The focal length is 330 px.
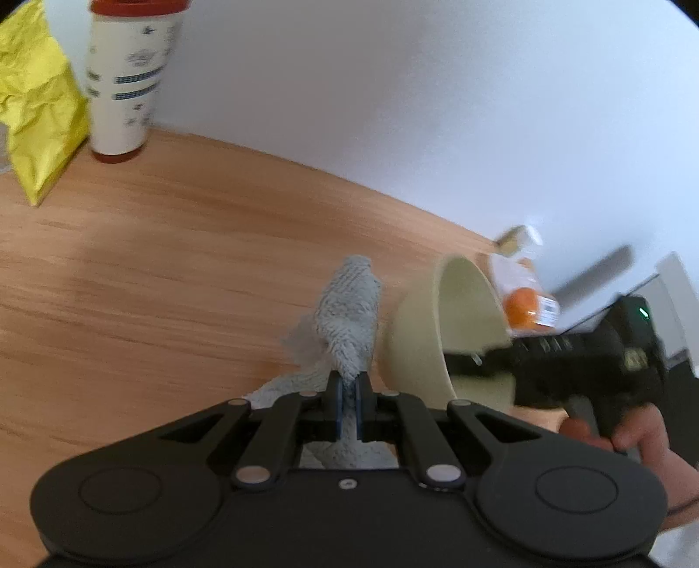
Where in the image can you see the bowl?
(420,332)

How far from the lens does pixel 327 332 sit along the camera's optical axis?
0.14 metres

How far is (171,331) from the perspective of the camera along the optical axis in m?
0.22

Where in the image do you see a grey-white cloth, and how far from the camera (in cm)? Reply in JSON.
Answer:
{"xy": [350, 306], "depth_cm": 15.6}

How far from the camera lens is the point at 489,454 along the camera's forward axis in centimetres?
6.2

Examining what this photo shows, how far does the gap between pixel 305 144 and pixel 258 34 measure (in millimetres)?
147

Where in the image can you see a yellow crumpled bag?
(35, 109)

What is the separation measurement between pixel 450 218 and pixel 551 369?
0.35m

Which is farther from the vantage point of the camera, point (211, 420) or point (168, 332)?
point (168, 332)

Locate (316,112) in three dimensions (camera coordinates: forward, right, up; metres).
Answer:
(0.310, -0.037, 0.201)

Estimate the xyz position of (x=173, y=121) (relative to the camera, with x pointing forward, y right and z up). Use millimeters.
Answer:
(289, -201, 200)

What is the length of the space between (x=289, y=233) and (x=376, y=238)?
108 millimetres

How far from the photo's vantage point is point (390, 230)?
0.39 metres

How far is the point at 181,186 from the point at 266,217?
0.09 meters

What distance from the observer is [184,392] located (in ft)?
0.67

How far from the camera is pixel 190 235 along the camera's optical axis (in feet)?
0.85

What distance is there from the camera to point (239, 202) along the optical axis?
0.988 feet

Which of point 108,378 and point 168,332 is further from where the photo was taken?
point 168,332

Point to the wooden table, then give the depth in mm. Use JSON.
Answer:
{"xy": [153, 262], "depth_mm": 231}

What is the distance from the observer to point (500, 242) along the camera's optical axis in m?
0.53

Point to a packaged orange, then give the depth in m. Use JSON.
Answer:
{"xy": [527, 308], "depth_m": 0.390}

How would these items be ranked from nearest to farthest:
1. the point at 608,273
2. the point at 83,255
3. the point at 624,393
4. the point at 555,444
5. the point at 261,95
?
the point at 555,444 → the point at 624,393 → the point at 83,255 → the point at 261,95 → the point at 608,273
